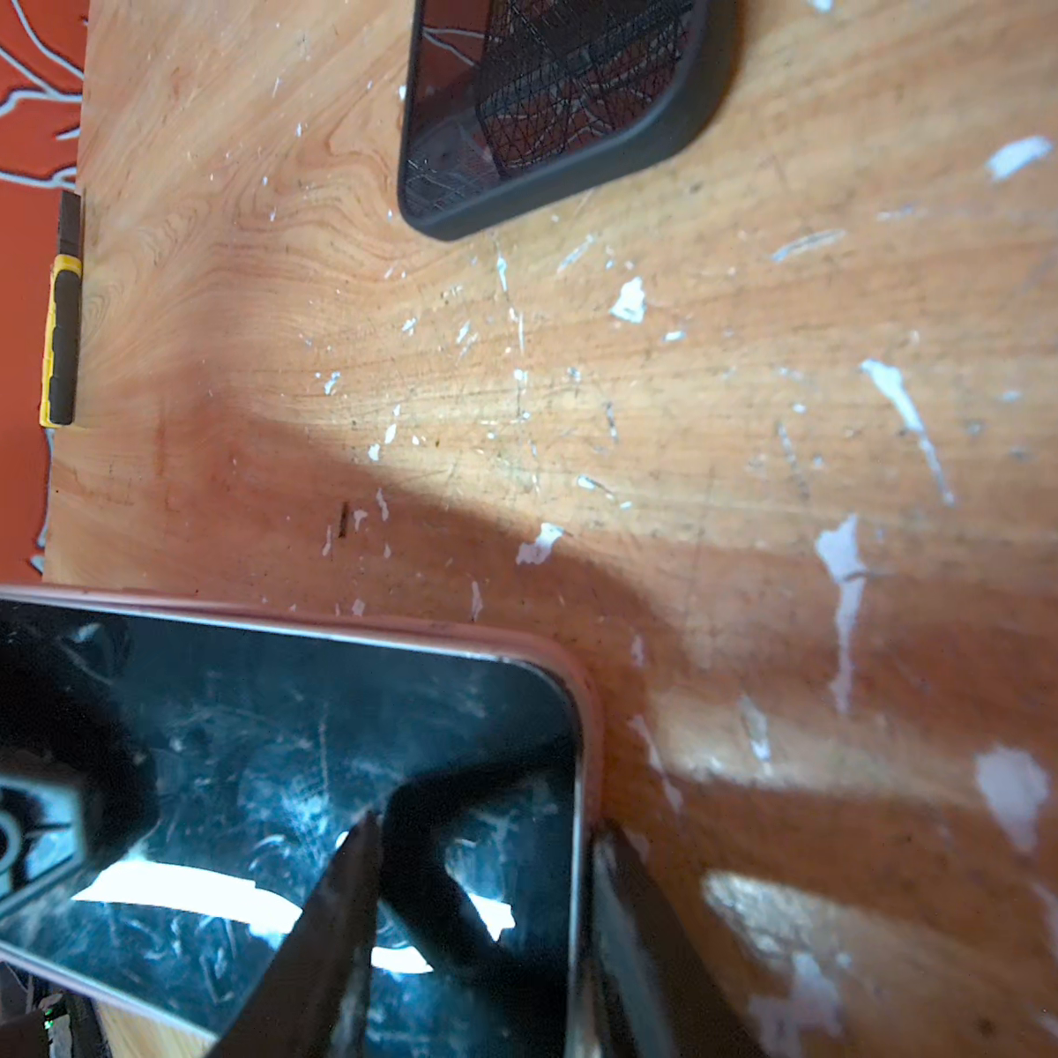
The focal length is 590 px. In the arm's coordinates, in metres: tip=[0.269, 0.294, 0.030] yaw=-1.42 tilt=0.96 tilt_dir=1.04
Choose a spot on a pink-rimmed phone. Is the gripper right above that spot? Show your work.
Pink-rimmed phone: at (299, 713)
Going straight down, the gripper lands at: (480, 849)
Error right in the image ≈ -0.034 m
Error up in the image ≈ 0.016 m
Image right, in the arm's axes = (cos(yaw), sin(yaw)) = (cos(-1.42), sin(-1.42)) = (0.150, -0.989)
Image up, in the arm's axes = (-sin(yaw), cos(yaw)) = (0.989, 0.150)
Move = error right · image right + error up · image up = -0.034 · (0.150, -0.989) + 0.016 · (0.989, 0.150) = (0.011, 0.036) m
New position = tip + move = (0.269, 0.294) + (0.011, 0.036) = (0.280, 0.330) m
Length of the move = √(0.011² + 0.036²) = 0.038 m
Lined up (within 0.02 m)? 0.038 ≥ 0.02, so no
